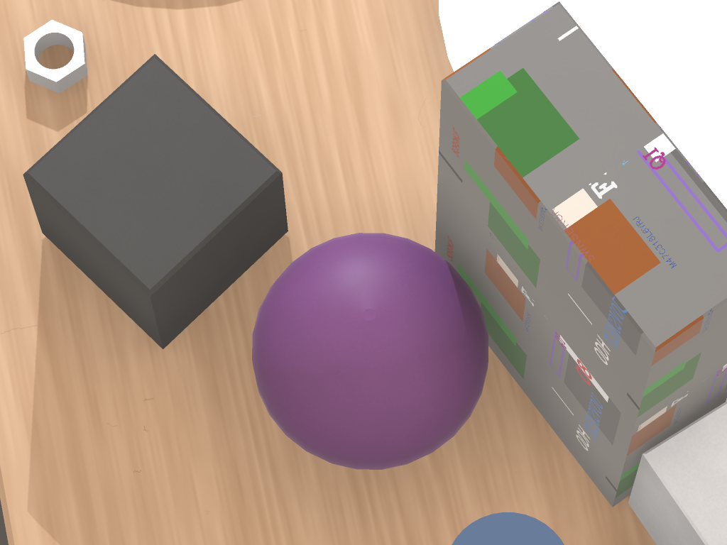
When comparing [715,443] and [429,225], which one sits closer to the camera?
[715,443]

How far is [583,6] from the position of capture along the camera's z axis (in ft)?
3.268

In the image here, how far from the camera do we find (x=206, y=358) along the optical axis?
3.158 ft

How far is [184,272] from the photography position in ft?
3.021

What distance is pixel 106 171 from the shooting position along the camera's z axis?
92.3 centimetres

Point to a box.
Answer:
(583, 245)

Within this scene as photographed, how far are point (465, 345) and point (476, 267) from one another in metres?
0.025

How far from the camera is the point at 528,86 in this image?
0.814 m

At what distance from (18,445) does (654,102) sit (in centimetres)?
23.4

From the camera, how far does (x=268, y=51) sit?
99.6cm

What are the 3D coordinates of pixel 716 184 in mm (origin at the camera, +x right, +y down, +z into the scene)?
(113, -28, 968)

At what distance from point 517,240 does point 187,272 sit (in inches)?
4.83

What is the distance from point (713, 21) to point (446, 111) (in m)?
0.192

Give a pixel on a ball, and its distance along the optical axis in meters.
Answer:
(370, 351), 0.888 meters

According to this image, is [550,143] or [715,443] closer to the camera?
[550,143]

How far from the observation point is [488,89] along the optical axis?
0.813 m

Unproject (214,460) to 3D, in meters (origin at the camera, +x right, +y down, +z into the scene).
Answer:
(-0.047, 0.059, 0.952)

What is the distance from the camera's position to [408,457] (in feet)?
2.989

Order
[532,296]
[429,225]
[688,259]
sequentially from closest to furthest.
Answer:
[688,259]
[532,296]
[429,225]
